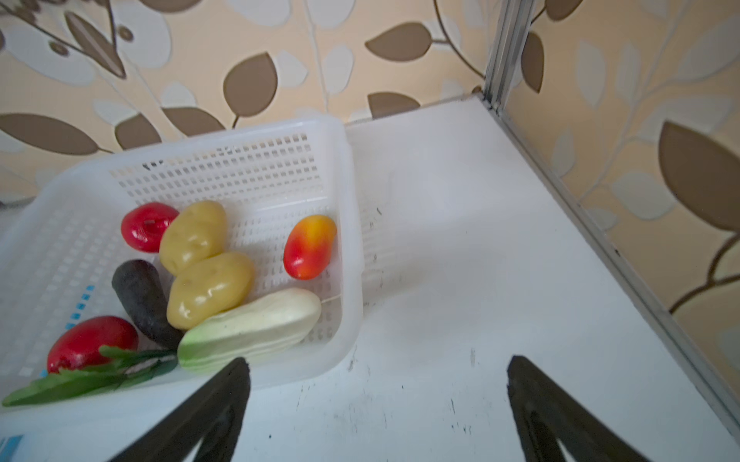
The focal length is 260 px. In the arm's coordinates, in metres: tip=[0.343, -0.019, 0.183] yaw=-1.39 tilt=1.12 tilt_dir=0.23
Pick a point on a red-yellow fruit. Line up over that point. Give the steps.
Red-yellow fruit: at (309, 246)
Going straight down, the gripper lands at: (397, 410)
Gap right in the picture: about -0.084 m
Gap up in the picture: about 0.134 m
Picture right, in the arm's axes = (cos(yaw), sin(yaw)) = (cos(-1.39), sin(-1.39)) = (0.180, -0.984)
Picture up, in the arm's axes = (-sin(yaw), cos(yaw)) = (0.984, 0.180)
Move = gap right * picture right + gap up * picture up = -0.084 * (0.180, -0.984) + 0.134 * (0.984, 0.180) = (0.117, 0.107) m
Target = tip + move = (0.343, -0.019) + (0.117, 0.107) = (0.460, 0.088) m
Distance to move = sqrt(0.117^2 + 0.107^2) = 0.159 m
Lined up to begin with (within 0.02 m)? 0.159 >= 0.02, so no
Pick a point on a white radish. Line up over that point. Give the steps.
White radish: at (249, 330)
Going straight down, the gripper lands at: (397, 410)
Gap right in the picture: about -0.128 m
Gap up in the picture: about 0.055 m
Picture right, in the arm's axes = (cos(yaw), sin(yaw)) = (cos(-1.39), sin(-1.39)) = (0.180, -0.984)
Picture up, in the arm's axes = (-sin(yaw), cos(yaw)) = (0.984, 0.180)
Move = gap right * picture right + gap up * picture up = -0.128 * (0.180, -0.984) + 0.055 * (0.984, 0.180) = (0.031, 0.136) m
Target = tip + move = (0.343, -0.019) + (0.031, 0.136) = (0.374, 0.117) m
Distance to move = sqrt(0.031^2 + 0.136^2) = 0.139 m
Lined up to begin with (within 0.02 m)? 0.139 >= 0.02, so no
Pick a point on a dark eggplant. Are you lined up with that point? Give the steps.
Dark eggplant: at (142, 301)
Going straight down, the gripper lands at: (397, 410)
Gap right in the picture: about -0.261 m
Gap up in the picture: about 0.089 m
Picture right, in the arm's axes = (cos(yaw), sin(yaw)) = (cos(-1.39), sin(-1.39)) = (0.180, -0.984)
Picture up, in the arm's axes = (-sin(yaw), cos(yaw)) = (0.984, 0.180)
Move = gap right * picture right + gap up * picture up = -0.261 * (0.180, -0.984) + 0.089 * (0.984, 0.180) = (0.041, 0.273) m
Target = tip + move = (0.343, -0.019) + (0.041, 0.273) = (0.384, 0.254) m
Distance to move = sqrt(0.041^2 + 0.273^2) = 0.276 m
Lined up (within 0.02 m)? 0.276 >= 0.02, so no
